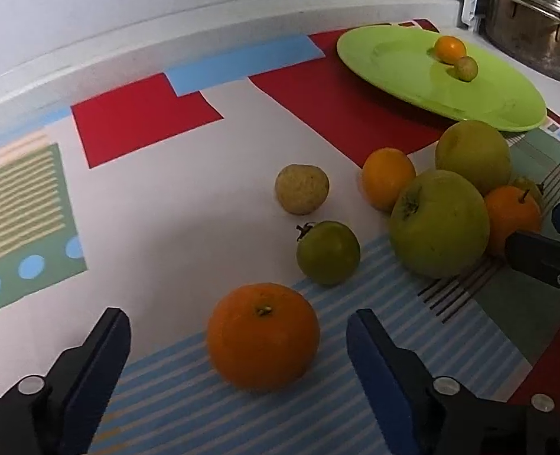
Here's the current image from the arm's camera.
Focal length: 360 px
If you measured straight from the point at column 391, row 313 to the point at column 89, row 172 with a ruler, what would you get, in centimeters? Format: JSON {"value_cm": 20.3}
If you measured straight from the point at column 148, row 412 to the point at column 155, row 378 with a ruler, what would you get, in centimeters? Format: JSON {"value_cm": 1.5}
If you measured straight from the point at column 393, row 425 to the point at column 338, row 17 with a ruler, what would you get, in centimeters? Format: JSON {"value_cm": 39.8}
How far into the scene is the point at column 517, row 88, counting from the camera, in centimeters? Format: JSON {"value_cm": 30.1}
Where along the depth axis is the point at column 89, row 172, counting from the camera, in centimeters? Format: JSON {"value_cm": 21.8}
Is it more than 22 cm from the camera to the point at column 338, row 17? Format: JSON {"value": true}
